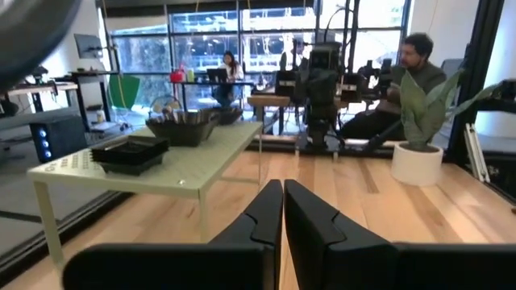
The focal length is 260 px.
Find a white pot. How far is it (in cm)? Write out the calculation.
Location: (416, 165)
Edge pixels: (414, 184), (418, 151)
Size in pixels = √((418 − 414)² + (184 − 151)²) = 33 px
True size ≈ 7.3 cm
Depth = focal length × true size / size in pixels = 260 × 7.3 / 33 = 57.5 cm
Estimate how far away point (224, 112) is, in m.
0.514
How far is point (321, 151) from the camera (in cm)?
73.3
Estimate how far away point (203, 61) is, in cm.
439.2
